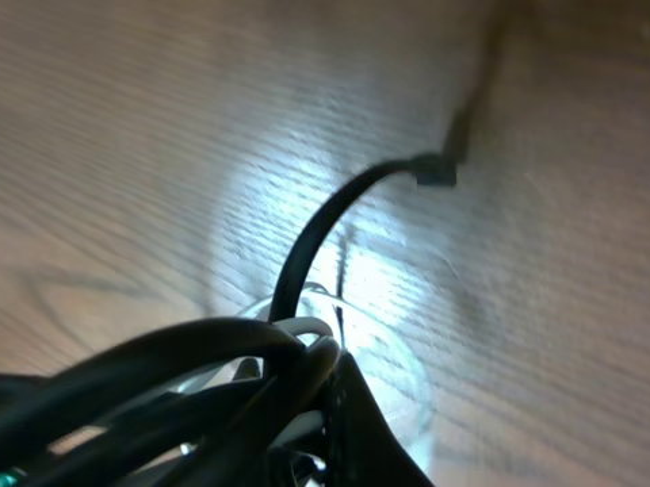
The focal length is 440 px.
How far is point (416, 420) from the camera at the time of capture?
0.203 meters

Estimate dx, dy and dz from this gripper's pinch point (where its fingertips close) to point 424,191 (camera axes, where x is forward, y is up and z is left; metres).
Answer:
(0.068, 0.053, -0.044)

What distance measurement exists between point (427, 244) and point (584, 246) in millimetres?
50

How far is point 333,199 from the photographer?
17.3 cm

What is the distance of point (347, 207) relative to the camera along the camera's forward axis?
172 mm

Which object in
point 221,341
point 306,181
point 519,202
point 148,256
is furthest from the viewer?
point 148,256

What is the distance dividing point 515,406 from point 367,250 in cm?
8.7

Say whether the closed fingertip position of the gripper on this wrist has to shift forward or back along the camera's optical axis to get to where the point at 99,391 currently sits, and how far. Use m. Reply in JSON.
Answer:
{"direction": "back", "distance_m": 0.033}

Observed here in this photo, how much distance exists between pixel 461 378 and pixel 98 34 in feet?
0.689

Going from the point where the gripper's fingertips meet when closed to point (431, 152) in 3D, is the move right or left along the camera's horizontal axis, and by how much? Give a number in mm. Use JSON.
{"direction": "right", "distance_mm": 46}

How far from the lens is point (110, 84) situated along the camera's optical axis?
0.604 ft

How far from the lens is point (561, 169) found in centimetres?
14.7

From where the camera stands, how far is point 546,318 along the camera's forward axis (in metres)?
0.167

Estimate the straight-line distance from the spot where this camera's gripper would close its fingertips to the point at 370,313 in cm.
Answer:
9.8

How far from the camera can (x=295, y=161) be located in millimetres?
172

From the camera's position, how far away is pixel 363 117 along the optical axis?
0.158 m

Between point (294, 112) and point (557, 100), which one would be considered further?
point (294, 112)

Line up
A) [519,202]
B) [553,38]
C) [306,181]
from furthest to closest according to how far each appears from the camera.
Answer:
[306,181]
[519,202]
[553,38]

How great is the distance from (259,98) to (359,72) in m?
0.040

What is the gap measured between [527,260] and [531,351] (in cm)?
3.8

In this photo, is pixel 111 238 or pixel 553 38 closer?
pixel 553 38

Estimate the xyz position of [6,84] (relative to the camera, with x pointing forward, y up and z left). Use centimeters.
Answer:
(20.1, 7.9, 15.7)

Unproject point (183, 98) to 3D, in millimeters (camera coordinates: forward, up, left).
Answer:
(176, 60, 59)

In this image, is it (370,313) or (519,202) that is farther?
(370,313)

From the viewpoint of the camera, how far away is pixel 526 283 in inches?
6.47

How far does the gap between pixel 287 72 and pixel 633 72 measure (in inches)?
4.16

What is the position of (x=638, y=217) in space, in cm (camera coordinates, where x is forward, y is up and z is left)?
(14.6, 0.8, -9.8)
